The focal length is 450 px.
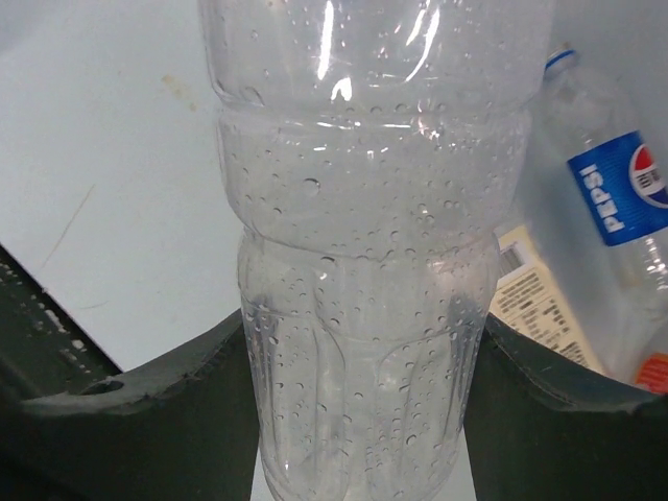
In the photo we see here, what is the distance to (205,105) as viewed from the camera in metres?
0.350

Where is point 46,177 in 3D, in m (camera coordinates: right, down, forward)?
(-0.207, -0.052, 0.335)

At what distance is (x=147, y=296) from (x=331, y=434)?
26.2 centimetres

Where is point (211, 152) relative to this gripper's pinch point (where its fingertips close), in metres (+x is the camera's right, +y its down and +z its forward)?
(-0.101, -0.092, 0.198)

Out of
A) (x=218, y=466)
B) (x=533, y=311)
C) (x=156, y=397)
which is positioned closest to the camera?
(x=156, y=397)

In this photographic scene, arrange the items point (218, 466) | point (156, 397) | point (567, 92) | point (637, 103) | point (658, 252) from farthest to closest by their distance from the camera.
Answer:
point (637, 103) > point (567, 92) > point (658, 252) > point (218, 466) > point (156, 397)

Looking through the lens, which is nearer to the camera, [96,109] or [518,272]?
[518,272]

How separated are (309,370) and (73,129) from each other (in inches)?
12.63

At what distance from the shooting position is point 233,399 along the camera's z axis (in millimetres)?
107

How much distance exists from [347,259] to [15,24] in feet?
1.251

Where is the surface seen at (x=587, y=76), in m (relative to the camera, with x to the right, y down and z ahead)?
(0.211, -0.145, 0.359)

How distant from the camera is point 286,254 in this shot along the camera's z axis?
97 millimetres

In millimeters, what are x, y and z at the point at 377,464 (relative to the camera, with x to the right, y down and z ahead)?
(11, 54, 112)

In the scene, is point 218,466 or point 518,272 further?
point 518,272

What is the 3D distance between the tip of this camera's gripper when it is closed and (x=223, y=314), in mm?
211

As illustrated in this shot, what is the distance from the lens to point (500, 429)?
9.1 cm

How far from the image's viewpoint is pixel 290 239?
0.096 meters

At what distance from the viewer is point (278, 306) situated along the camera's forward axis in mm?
103

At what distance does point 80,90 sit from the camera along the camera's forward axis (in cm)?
34.3

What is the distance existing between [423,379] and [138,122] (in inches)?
12.54

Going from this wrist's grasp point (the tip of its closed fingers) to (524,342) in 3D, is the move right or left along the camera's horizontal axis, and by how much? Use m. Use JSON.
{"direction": "right", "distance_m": 0.033}

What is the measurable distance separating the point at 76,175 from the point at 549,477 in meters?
0.360

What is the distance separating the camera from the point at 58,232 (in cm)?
33.3

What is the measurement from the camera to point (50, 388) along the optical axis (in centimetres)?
32.0

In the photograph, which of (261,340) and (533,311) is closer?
(261,340)

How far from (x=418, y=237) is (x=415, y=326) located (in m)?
0.020

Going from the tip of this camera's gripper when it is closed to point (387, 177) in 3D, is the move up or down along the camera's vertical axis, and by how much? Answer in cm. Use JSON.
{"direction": "up", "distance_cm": 3.2}
